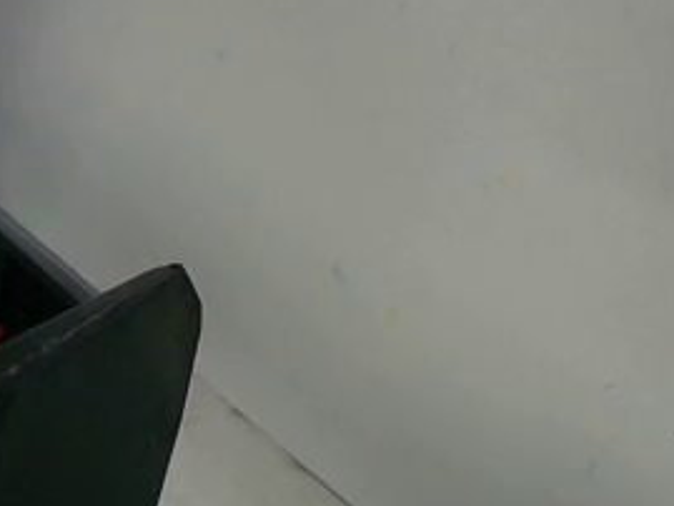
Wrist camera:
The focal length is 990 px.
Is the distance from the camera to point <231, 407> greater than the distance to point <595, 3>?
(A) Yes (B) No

A

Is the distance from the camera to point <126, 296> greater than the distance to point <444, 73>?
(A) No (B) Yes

A

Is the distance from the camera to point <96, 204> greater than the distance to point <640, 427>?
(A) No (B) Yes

B

